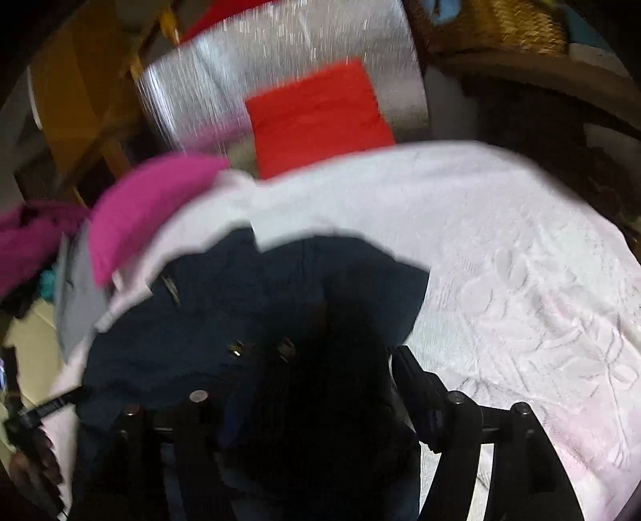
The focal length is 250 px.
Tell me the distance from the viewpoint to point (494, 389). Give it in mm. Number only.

136

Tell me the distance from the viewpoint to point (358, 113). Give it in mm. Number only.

574

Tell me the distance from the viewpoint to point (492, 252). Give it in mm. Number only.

223

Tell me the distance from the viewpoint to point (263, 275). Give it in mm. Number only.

258

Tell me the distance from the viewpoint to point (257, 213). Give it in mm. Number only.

455

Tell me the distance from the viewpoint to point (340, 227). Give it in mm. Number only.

333

